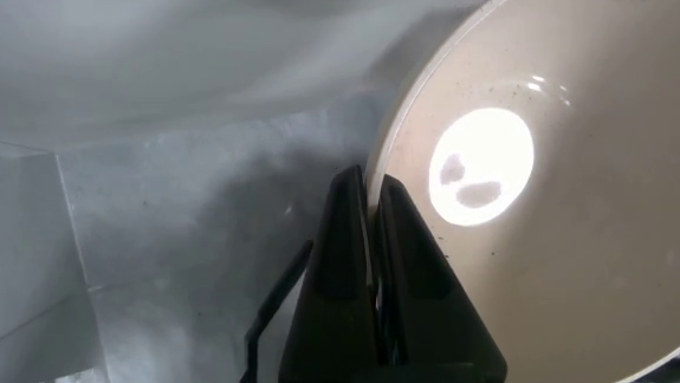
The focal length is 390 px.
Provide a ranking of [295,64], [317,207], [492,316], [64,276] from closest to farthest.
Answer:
[492,316]
[295,64]
[64,276]
[317,207]

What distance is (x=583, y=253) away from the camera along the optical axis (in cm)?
16.9

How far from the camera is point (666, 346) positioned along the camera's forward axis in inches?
5.60

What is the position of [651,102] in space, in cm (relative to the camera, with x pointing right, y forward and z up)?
(11.9, 14.5, 3.4)

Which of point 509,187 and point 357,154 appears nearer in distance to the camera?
point 509,187

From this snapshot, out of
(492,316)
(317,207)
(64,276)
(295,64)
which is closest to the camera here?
(492,316)

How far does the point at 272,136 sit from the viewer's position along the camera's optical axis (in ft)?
2.304

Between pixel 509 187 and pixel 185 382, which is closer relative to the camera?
pixel 509 187

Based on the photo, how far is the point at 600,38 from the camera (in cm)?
13.8

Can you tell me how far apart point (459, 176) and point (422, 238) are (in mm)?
86

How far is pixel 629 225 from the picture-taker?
16.1 cm

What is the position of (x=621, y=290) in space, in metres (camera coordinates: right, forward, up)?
(0.119, 0.159, -0.042)

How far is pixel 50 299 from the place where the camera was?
0.496 m

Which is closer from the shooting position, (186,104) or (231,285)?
(186,104)

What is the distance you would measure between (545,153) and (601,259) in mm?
53

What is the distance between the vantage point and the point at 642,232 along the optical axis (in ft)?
0.518

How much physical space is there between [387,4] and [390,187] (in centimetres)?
19.4

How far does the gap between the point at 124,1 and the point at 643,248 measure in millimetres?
263

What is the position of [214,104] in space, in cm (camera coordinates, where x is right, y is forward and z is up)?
(-15.0, 45.8, 10.4)

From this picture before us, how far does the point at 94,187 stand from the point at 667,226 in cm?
72.2

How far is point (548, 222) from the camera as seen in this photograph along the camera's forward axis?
17.4 centimetres

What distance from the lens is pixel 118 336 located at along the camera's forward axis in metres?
0.654

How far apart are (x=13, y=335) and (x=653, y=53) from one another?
23.06 inches
